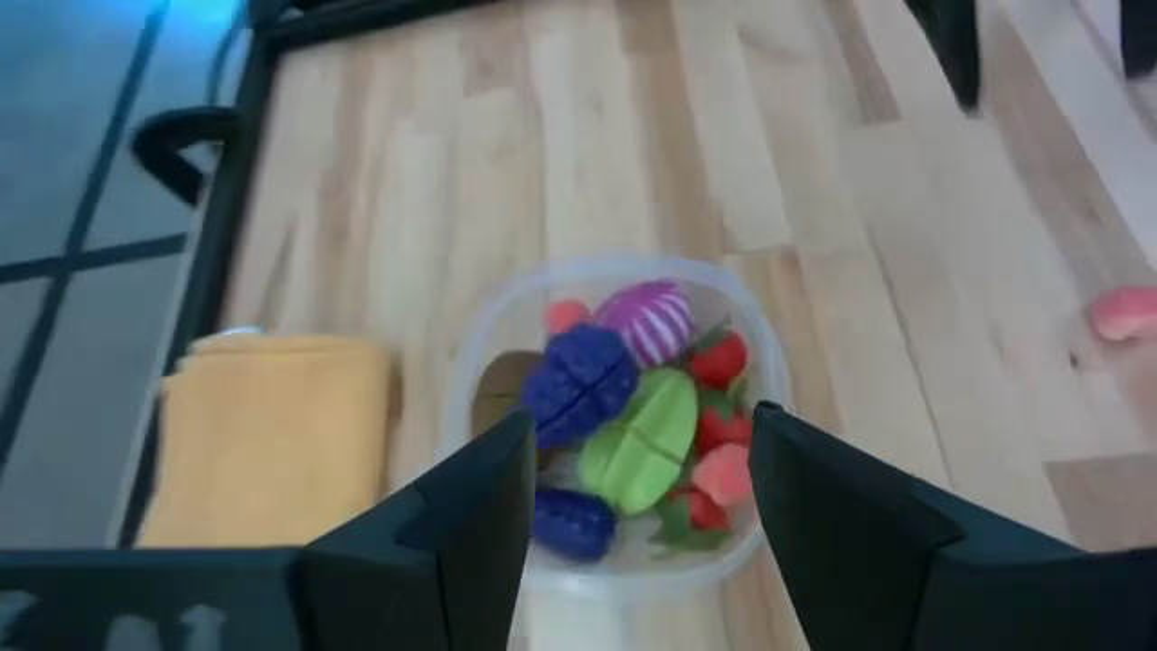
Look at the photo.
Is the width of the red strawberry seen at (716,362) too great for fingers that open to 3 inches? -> No.
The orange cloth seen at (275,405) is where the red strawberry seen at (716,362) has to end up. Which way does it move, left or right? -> left
